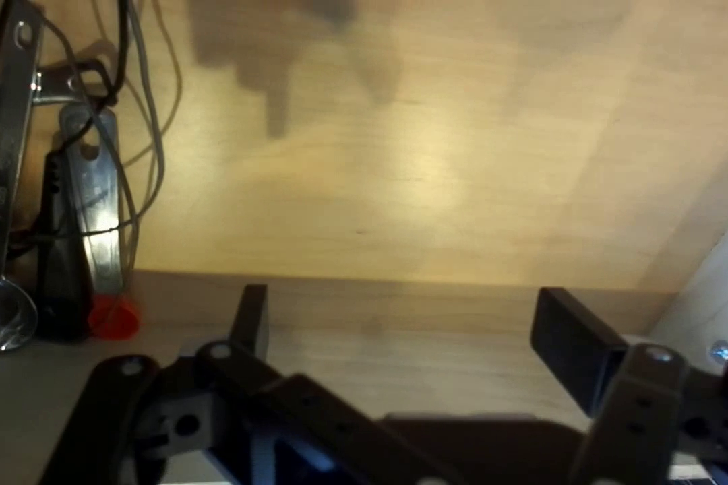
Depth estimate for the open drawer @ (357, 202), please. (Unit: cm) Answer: Roughly 22.6 cm.
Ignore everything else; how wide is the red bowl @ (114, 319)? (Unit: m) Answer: Roughly 0.023 m.
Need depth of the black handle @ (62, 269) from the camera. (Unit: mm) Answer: Roughly 212 mm.
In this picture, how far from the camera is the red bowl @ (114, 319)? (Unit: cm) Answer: Roughly 23.2 cm.
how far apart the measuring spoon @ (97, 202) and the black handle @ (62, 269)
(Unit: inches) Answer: Roughly 1.4 in.
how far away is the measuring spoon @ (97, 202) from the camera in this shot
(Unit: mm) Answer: Roughly 204 mm.
